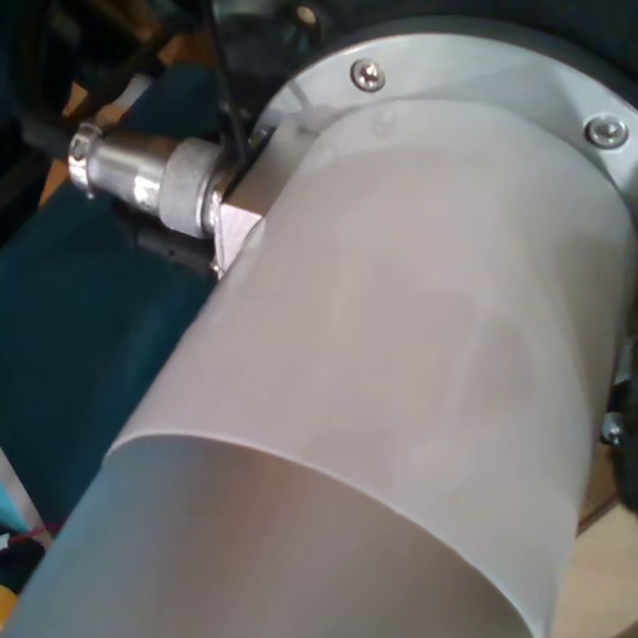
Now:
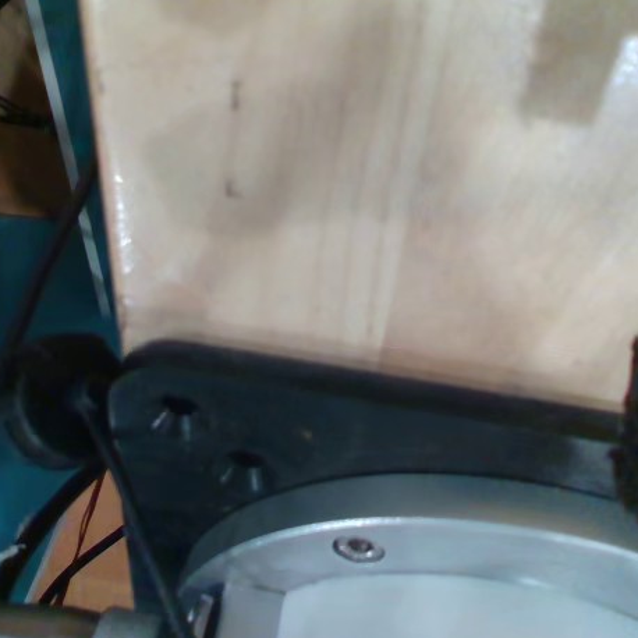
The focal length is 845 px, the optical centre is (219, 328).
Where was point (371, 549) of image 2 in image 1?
[376, 76]
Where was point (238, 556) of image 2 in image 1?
[287, 92]
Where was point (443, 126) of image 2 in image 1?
out of view
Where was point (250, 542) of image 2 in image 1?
[295, 77]
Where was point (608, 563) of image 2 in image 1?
[542, 83]
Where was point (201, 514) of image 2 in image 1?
[271, 76]
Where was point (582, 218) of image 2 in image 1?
out of view
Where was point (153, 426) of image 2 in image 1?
out of view
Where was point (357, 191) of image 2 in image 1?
out of view
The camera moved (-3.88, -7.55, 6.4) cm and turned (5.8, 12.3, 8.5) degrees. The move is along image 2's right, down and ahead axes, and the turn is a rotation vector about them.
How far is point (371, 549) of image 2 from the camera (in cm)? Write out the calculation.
Same point in image 1: (376, 76)
Lens distortion: small
Without the rotation = (376, 76) rotated by (-5.8, -12.3, -8.5) degrees = (161, 163)
Disparity in y = 163 - 549 = -386 px
Pixels from centre = 163 - 328 = -165 px
Depth = (focal length · move down - pixels from centre · move ahead) / disparity = (845 · (-7.55) - (-165) · 6.4) / (-386) = (-6379.75 - (-1056)) / (-386) = -5323.75 / (-386) = 13.8 cm
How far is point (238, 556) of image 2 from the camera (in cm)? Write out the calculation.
Same point in image 1: (287, 92)
Lens distortion: small
Without the rotation = (287, 92) rotated by (-5.8, -12.3, -8.5) degrees = (77, 186)
Disparity in y = 186 - 556 = -370 px
Pixels from centre = 186 - 328 = -142 px
Depth = (focal length · move down - pixels from centre · move ahead) / disparity = (845 · (-7.55) - (-142) · 6.4) / (-370) = (-6379.75 - (-908.8)) / (-370) = -5470.95 / (-370) = 14.8 cm
